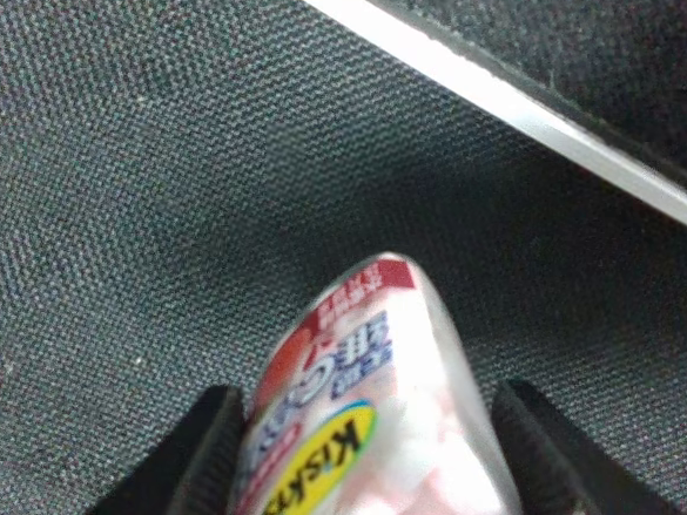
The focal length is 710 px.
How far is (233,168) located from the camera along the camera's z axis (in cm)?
14.8

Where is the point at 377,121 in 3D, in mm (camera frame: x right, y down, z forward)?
(7, -28, 148)

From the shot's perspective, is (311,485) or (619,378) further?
(619,378)

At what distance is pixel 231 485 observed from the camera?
10.6cm

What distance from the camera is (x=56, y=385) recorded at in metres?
0.156

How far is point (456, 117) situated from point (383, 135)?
1.6 centimetres

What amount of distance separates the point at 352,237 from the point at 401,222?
0.011m

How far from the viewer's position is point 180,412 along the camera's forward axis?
15.8 centimetres

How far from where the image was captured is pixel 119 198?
14.9 cm

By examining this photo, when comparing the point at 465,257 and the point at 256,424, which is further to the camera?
the point at 465,257

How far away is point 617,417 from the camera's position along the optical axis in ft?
0.534

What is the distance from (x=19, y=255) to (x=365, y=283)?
0.080 metres

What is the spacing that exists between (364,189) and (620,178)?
0.167ft

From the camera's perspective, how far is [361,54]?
0.145m

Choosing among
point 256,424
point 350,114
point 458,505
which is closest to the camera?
point 458,505

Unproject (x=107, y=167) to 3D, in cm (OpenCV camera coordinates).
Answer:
(-4.9, -1.9, 14.7)

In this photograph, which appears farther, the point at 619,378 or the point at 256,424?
the point at 619,378

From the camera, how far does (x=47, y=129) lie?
0.145 metres

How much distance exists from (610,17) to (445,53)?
2.7cm

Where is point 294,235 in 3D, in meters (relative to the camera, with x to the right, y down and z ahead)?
(-0.011, -0.005, 0.152)

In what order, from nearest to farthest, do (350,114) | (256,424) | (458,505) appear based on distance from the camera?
(458,505), (256,424), (350,114)

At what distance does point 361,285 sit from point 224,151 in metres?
0.050

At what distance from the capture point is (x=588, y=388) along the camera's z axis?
161 mm
